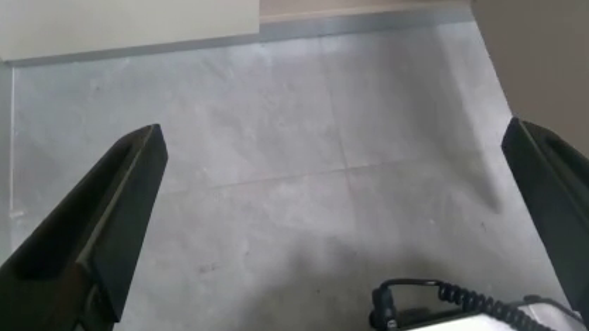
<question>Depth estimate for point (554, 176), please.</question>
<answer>Roughly 10.1 cm.</answer>
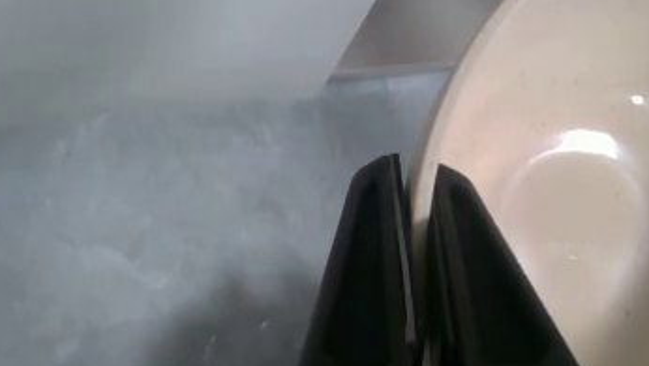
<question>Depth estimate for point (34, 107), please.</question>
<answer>Roughly 58.7 cm.</answer>
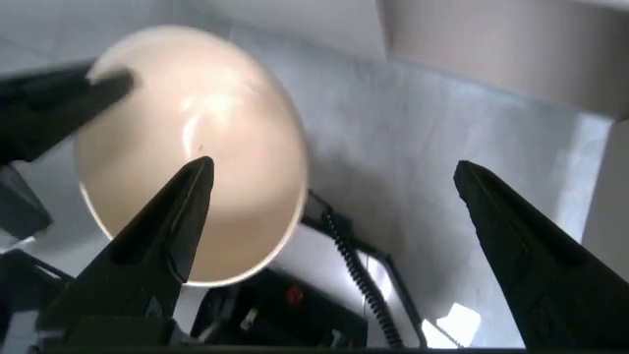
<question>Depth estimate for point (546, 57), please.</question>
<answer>Roughly 52.2 cm.</answer>
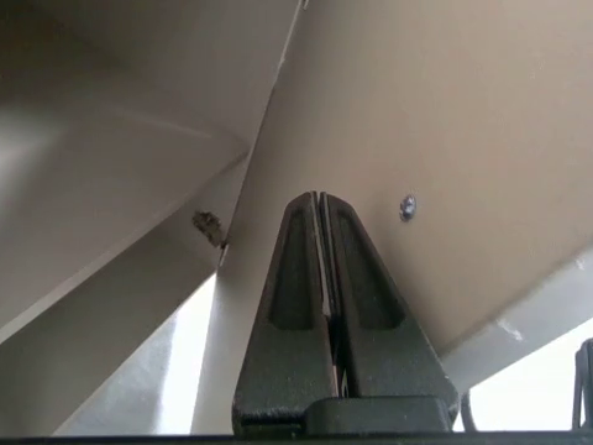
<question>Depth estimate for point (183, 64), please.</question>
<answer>Roughly 49.0 cm.</answer>
